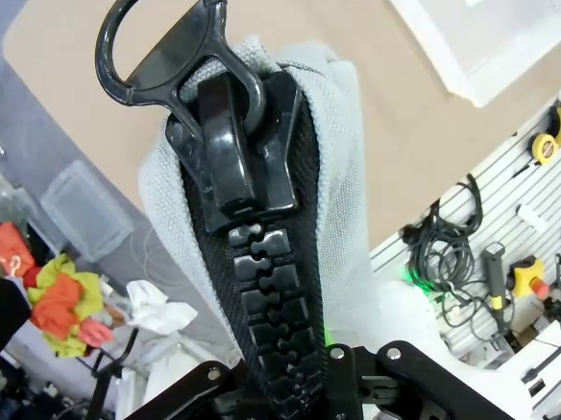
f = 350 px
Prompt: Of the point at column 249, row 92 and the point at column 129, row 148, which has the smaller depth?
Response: The point at column 249, row 92

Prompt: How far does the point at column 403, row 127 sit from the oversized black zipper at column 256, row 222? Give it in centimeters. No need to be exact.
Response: About 41cm

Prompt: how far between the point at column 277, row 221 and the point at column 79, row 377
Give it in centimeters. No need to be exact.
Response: About 235cm

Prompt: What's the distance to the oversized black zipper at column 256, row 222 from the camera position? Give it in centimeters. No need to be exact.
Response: About 8cm

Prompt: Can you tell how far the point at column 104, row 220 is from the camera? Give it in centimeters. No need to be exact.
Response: About 136cm

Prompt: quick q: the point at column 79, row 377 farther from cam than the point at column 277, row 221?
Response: Yes

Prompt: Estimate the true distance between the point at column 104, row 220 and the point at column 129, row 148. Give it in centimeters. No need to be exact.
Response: About 111cm

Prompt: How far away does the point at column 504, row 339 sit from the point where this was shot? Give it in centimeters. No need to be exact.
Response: About 82cm

